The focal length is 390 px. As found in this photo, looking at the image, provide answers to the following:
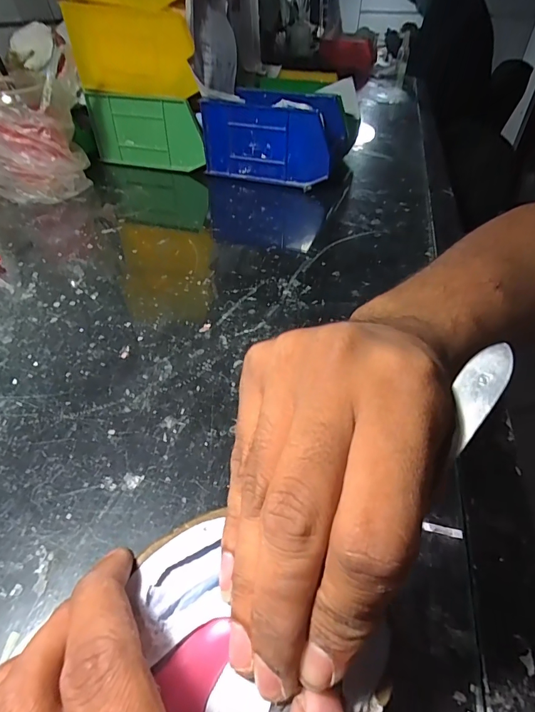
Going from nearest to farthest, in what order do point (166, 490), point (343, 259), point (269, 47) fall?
point (166, 490) → point (343, 259) → point (269, 47)

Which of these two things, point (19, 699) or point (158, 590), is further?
point (158, 590)

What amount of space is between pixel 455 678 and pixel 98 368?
0.237 metres

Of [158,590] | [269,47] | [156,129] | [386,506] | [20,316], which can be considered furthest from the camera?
[269,47]

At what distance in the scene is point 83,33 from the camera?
475 millimetres

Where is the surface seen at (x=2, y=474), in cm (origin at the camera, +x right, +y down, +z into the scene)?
(-13.4, 6.0, 19.8)

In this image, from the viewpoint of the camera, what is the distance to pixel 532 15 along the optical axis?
5.734 ft

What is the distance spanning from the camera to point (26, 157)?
1.392ft

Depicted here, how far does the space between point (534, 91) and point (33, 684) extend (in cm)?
210.5

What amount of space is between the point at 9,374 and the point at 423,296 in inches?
10.01

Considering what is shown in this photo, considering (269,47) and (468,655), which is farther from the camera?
(269,47)

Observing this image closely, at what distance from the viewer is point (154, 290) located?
32.4cm

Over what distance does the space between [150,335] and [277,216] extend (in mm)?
318

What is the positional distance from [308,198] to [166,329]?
29.6 centimetres

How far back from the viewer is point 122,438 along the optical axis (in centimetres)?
21.5

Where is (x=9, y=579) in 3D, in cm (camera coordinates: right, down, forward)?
(-10.8, 9.3, 16.4)

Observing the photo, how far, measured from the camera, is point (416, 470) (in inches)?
3.77

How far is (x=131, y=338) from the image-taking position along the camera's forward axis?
0.279 metres

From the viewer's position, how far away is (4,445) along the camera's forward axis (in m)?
0.212

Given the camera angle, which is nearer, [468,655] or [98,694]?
[98,694]

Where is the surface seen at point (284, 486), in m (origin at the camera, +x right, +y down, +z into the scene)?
(0.004, 0.035, 0.106)

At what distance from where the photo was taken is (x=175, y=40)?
457 millimetres
